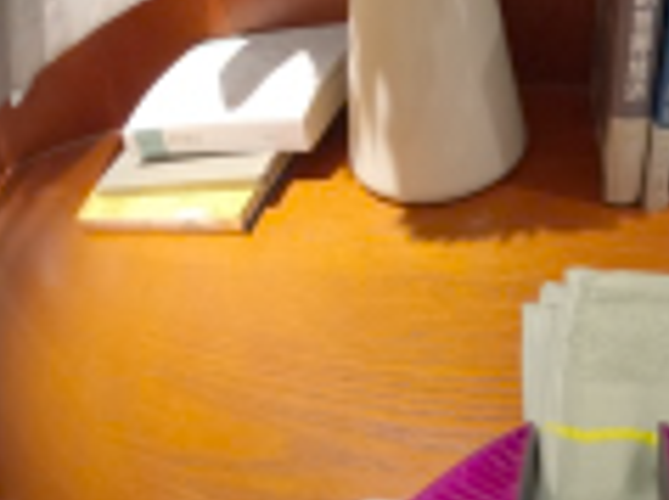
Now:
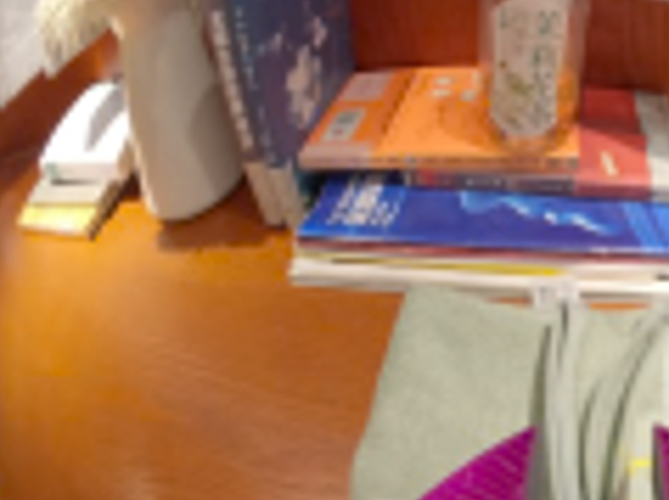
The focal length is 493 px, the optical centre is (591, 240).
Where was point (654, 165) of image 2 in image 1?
out of view
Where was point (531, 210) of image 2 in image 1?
out of view
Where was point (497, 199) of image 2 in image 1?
out of view
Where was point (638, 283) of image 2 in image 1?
out of view
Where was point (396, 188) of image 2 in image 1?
out of view
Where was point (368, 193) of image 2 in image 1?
out of view
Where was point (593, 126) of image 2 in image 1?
out of view
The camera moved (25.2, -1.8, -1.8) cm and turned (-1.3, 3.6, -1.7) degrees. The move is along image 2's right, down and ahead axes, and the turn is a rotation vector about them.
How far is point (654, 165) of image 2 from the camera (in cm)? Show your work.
In image 1: out of view, so can't triangulate
Estimated depth ≈ 37.4 cm
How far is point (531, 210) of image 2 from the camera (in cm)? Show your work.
In image 1: out of view, so can't triangulate
Estimated depth ≈ 34.4 cm
